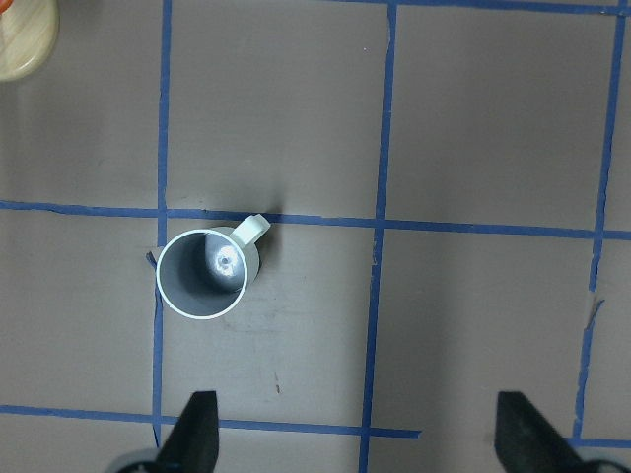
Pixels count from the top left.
1. Tell me how far into the scene the surface at (118, 157) sits, measured from the camera.
Approximately 503 millimeters.
2. Tell me the distance from the viewpoint to the surface at (10, 237).
Approximately 512 millimeters.
3. What's the camera depth reading for the surface at (171, 388)?
Approximately 525 millimeters.
